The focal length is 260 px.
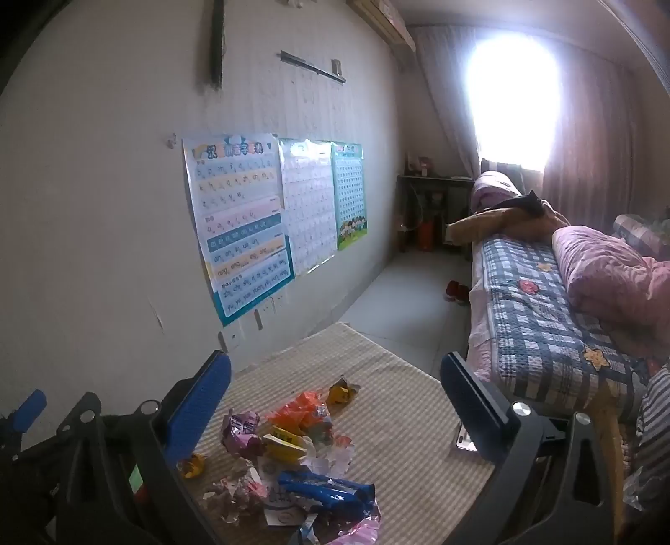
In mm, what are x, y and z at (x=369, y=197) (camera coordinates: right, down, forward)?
(236, -588, 1675)

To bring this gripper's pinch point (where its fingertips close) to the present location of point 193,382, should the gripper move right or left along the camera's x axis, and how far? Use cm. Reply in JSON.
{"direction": "left", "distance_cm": 5.5}

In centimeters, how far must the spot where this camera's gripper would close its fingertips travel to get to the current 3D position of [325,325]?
127.1

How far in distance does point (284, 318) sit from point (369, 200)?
3.362ft

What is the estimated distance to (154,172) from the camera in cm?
48.8

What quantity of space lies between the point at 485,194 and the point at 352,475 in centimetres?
205.1

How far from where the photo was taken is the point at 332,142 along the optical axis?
1169 mm

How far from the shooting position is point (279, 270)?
3.281ft

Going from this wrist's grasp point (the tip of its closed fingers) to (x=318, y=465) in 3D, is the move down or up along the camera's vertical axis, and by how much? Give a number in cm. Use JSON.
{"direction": "down", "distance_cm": 20.5}

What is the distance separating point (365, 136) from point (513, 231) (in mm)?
1086

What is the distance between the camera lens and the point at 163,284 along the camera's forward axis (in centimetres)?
57.8

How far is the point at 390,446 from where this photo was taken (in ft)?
1.137

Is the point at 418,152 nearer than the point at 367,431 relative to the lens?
No

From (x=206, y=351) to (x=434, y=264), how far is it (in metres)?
1.939

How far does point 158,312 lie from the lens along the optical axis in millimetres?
571

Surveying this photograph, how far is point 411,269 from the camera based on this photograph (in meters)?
2.074

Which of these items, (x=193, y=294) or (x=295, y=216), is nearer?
(x=193, y=294)

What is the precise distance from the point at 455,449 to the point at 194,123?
95.2 centimetres

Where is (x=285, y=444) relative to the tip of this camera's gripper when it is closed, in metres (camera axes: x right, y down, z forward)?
(-0.067, 0.177, 0.163)

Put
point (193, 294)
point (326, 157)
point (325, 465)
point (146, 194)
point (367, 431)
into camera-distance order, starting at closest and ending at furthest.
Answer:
point (325, 465) → point (367, 431) → point (146, 194) → point (193, 294) → point (326, 157)

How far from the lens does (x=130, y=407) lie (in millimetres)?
483

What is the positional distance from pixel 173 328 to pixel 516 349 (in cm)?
85.2

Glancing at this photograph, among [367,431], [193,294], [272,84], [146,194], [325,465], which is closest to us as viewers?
[325,465]

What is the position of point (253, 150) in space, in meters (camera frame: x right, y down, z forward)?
(-0.277, -0.451, 0.761)

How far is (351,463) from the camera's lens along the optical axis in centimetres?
32.7

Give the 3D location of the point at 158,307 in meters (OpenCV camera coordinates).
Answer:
(-0.471, 0.063, 0.571)

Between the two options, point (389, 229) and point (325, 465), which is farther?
point (389, 229)
